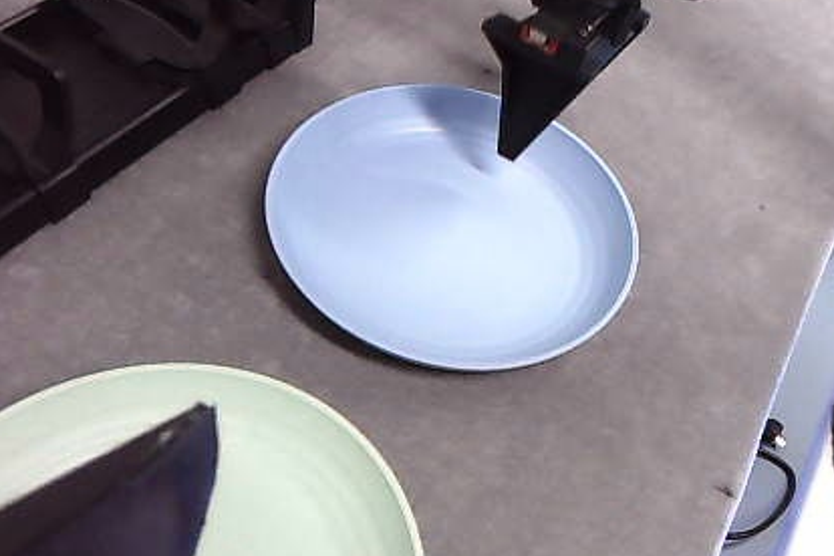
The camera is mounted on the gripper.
Operator: does the plate seen at (460,258) fall within 20 centimeters of gripper tips
Options: Yes | No
Robot: No
